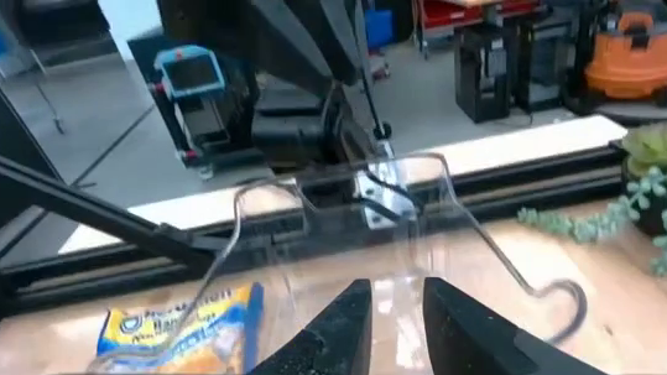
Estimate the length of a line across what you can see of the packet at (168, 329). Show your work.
Real span ~ 12.9 cm
Endpoints: (102, 329), (259, 329)
Span in the image = 259 - 102 = 157 px
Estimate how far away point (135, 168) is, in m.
2.899
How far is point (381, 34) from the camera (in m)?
3.691
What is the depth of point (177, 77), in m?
2.180
